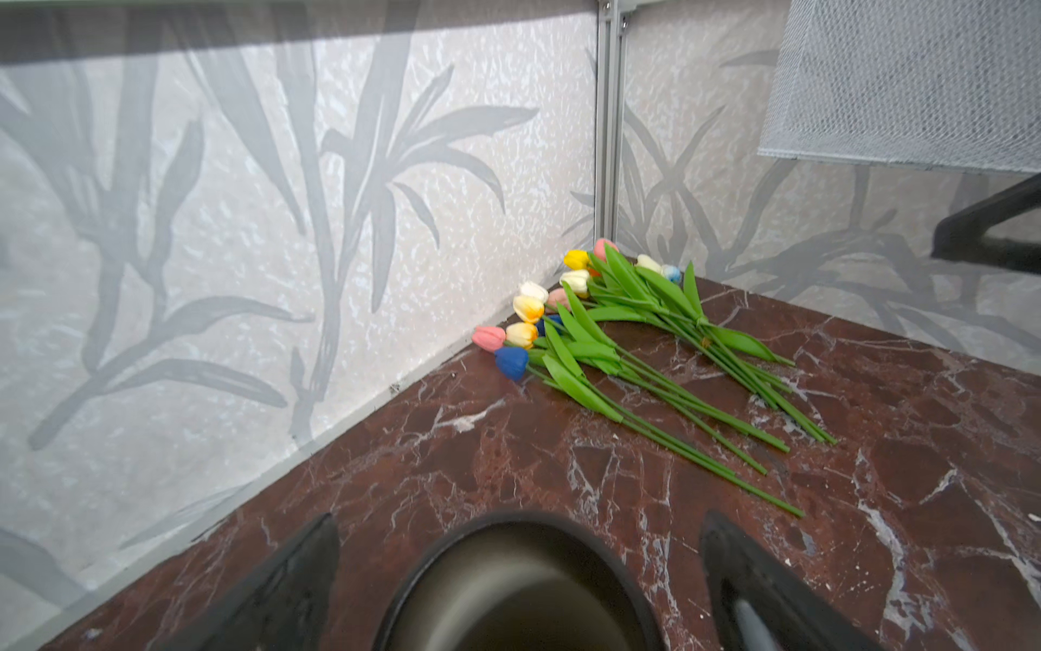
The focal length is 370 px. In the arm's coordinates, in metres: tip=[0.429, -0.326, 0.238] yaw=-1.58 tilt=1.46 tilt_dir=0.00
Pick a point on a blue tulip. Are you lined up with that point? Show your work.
Blue tulip: pixel (511, 358)
Spot straight below the gripper: below the image
Gap right in the image ≈ -0.025 m
Gap up in the image ≈ 0.303 m
Image right, in the arm's axes = (cos(yaw), sin(yaw)) = (cos(-1.58), sin(-1.58)) = (-0.009, -1.000)
Image up, in the arm's axes = (-sin(yaw), cos(yaw)) = (1.000, -0.009)
Move = gap right × image right + gap up × image up = -0.025 × (-0.009, -1.000) + 0.303 × (1.000, -0.009) = (0.303, 0.022) m
New position = tip + move = (0.429, -0.326) + (0.303, 0.022) = (0.732, -0.304) m
Length of the move = √(0.303² + 0.022²) = 0.304 m
Lined up (within 0.02 m)? 0.304 ≥ 0.02, so no
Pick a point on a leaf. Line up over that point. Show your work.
Leaf: pixel (410, 193)
Spot straight below the gripper: below the image
Gap right in the image ≈ -0.127 m
Gap up in the image ≈ 0.402 m
Image right, in the arm's axes = (cos(yaw), sin(yaw)) = (cos(-1.58), sin(-1.58)) = (-0.009, -1.000)
Image up, in the arm's axes = (-sin(yaw), cos(yaw)) = (1.000, -0.009)
Move = gap right × image right + gap up × image up = -0.127 × (-0.009, -1.000) + 0.402 × (1.000, -0.009) = (0.403, 0.123) m
New position = tip + move = (0.429, -0.326) + (0.403, 0.123) = (0.832, -0.203) m
Length of the move = √(0.403² + 0.123²) = 0.421 m
Lined up already (within 0.02 m)? 0.421 ≥ 0.02, so no
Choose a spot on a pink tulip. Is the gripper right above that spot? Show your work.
Pink tulip: pixel (489, 335)
Spot straight below the gripper: below the image
Gap right in the image ≈ -0.053 m
Gap up in the image ≈ 0.348 m
Image right, in the arm's axes = (cos(yaw), sin(yaw)) = (cos(-1.58), sin(-1.58)) = (-0.009, -1.000)
Image up, in the arm's axes = (-sin(yaw), cos(yaw)) = (1.000, -0.009)
Move = gap right × image right + gap up × image up = -0.053 × (-0.009, -1.000) + 0.348 × (1.000, -0.009) = (0.348, 0.050) m
New position = tip + move = (0.429, -0.326) + (0.348, 0.050) = (0.777, -0.276) m
Length of the move = √(0.348² + 0.050²) = 0.352 m
Lined up (within 0.02 m)? 0.352 ≥ 0.02, so no
